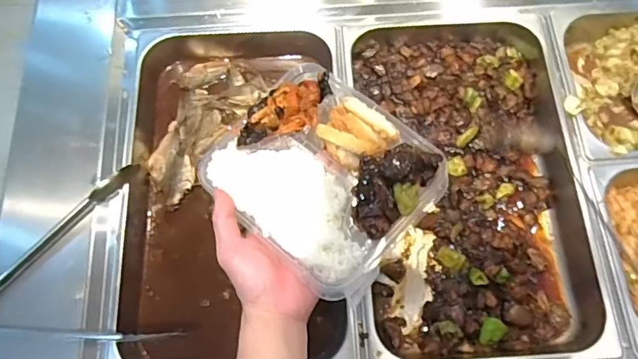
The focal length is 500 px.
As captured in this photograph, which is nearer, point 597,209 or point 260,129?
point 260,129

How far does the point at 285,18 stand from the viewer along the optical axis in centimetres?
77.4

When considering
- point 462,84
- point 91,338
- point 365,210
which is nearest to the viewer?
point 365,210

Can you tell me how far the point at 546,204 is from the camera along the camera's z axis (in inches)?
28.16

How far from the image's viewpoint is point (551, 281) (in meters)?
0.684

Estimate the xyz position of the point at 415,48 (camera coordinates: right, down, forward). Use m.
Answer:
(0.151, -0.205, 0.789)

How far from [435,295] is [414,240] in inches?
3.25

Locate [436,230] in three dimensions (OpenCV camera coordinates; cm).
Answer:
(16.9, 7.2, 72.2)

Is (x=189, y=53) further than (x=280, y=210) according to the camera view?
Yes

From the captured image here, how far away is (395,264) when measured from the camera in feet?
2.304

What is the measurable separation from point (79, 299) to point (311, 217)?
363mm

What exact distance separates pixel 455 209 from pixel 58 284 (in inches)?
21.42

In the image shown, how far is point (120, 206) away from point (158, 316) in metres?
0.159

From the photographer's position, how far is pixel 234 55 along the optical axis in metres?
0.817

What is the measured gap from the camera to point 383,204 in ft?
1.508

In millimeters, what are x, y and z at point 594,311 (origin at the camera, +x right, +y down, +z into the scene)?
(349, 167, 637)

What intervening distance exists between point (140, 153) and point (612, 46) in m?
0.742

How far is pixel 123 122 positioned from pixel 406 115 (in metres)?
0.420

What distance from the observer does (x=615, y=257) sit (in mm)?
649

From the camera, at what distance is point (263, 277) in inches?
18.09

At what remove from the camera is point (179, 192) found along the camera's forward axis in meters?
0.737

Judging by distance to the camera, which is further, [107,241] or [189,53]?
[189,53]

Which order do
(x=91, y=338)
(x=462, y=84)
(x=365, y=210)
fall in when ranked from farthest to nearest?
1. (x=462, y=84)
2. (x=91, y=338)
3. (x=365, y=210)
